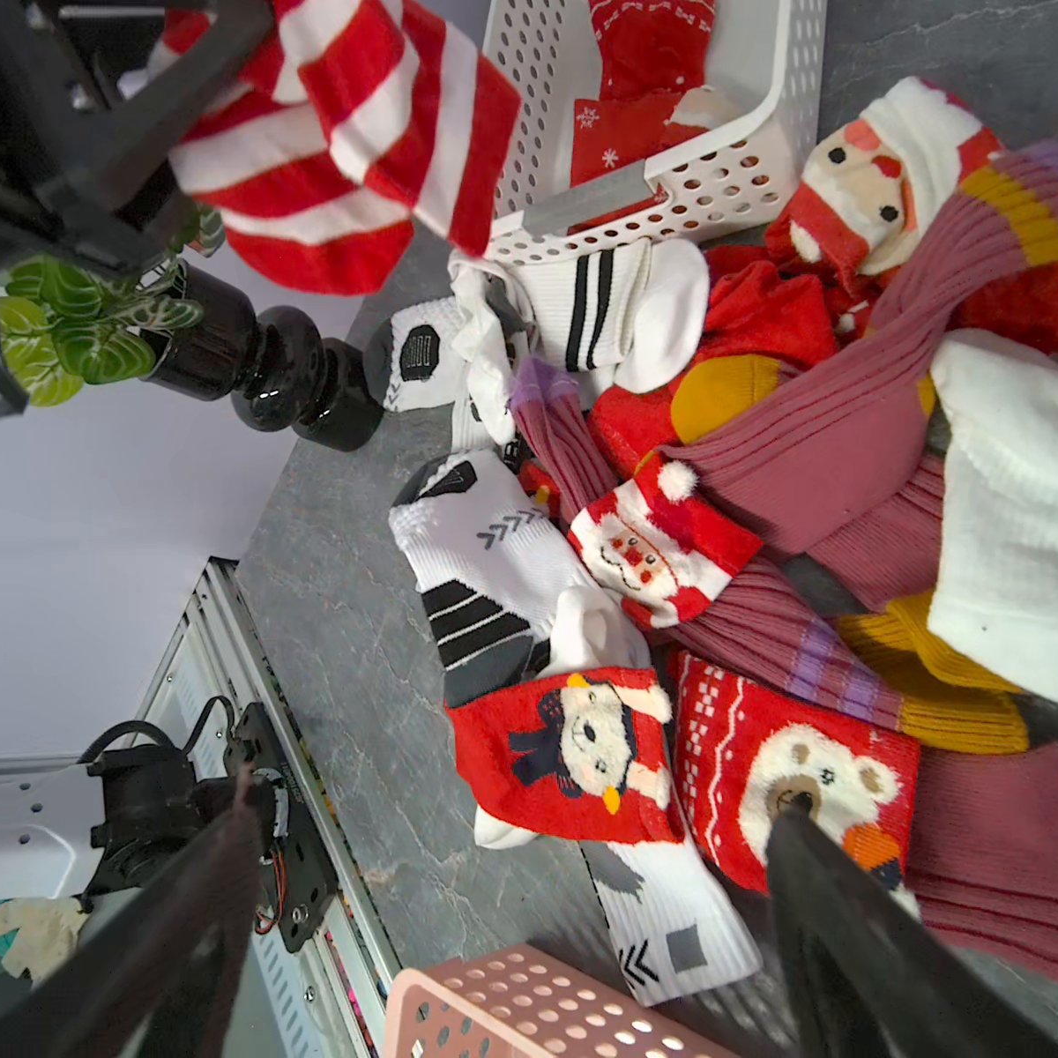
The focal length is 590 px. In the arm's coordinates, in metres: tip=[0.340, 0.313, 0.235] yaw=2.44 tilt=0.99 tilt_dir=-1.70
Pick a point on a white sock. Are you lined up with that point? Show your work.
White sock: at (1046, 597)
Where the gripper would land, going straight down: (818, 775)
Gap right in the image ≈ 0.080 m
Gap up in the image ≈ 0.056 m
Image right, in the arm's axes = (cos(yaw), sin(yaw)) = (cos(2.44), sin(2.44)) = (-0.764, 0.645)
Image up, in the arm's axes = (-sin(yaw), cos(yaw)) = (-0.645, -0.764)
Move = gap right × image right + gap up × image up = 0.080 × (-0.764, 0.645) + 0.056 × (-0.645, -0.764) = (-0.097, 0.009) m
New position = tip + move = (0.340, 0.313) + (-0.097, 0.009) = (0.243, 0.322) m
Distance to move = √((-0.097)² + 0.009²) = 0.097 m
Lined up (within 0.02 m)? 0.097 ≥ 0.02, so no
